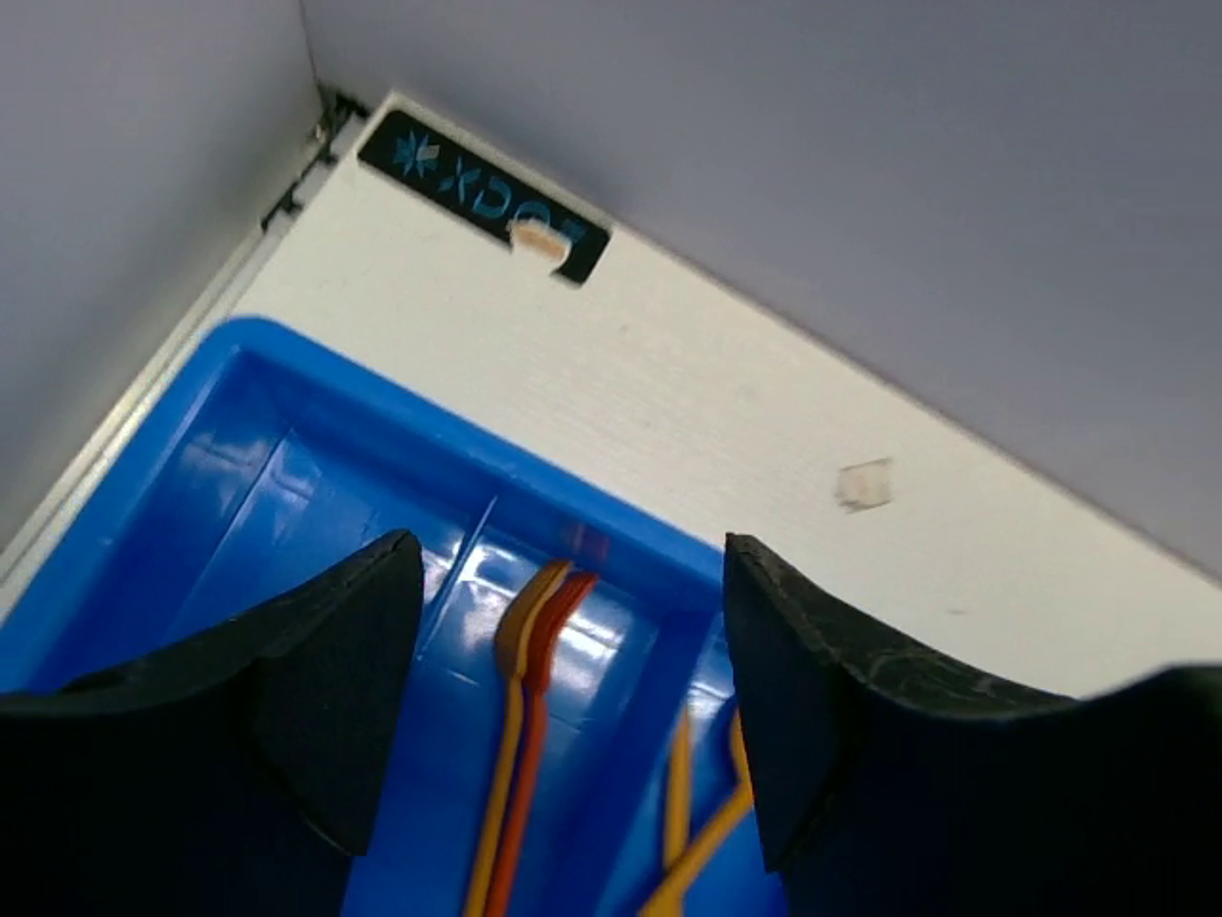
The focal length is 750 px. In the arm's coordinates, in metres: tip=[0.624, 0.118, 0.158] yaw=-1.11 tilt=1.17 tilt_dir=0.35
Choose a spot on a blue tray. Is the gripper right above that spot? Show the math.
Blue tray: at (277, 457)
Where the gripper would land: (488, 608)
Gap right in the image ≈ -0.081 m
Gap up in the image ≈ 0.053 m
Image right, in the arm's axes = (cos(yaw), sin(yaw)) = (cos(-1.11), sin(-1.11)) = (0.445, -0.896)
Image up, in the arm's axes = (-sin(yaw), cos(yaw)) = (0.896, 0.445)
Move = gap right × image right + gap up × image up = -0.081 × (0.445, -0.896) + 0.053 × (0.896, 0.445) = (0.011, 0.096) m
Goal = tip + move = (0.624, 0.118) + (0.011, 0.096) = (0.635, 0.214) m
Length of the move = √(0.011² + 0.096²) = 0.097 m
Lined up (within 0.02 m)? 0.097 ≥ 0.02, so no
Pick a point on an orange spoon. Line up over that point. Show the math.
Orange spoon: at (575, 591)
Where the gripper would land: (488, 608)
Gap right in the image ≈ 0.031 m
Gap up in the image ≈ 0.006 m
Image right, in the arm's axes = (cos(yaw), sin(yaw)) = (cos(-1.11), sin(-1.11)) = (0.445, -0.896)
Image up, in the arm's axes = (-sin(yaw), cos(yaw)) = (0.896, 0.445)
Move = gap right × image right + gap up × image up = 0.031 × (0.445, -0.896) + 0.006 × (0.896, 0.445) = (0.019, -0.025) m
Goal = tip + move = (0.624, 0.118) + (0.019, -0.025) = (0.643, 0.093) m
Length of the move = √(0.019² + (-0.025)²) = 0.031 m
Already lined up (within 0.02 m)? 0.031 ≥ 0.02, so no
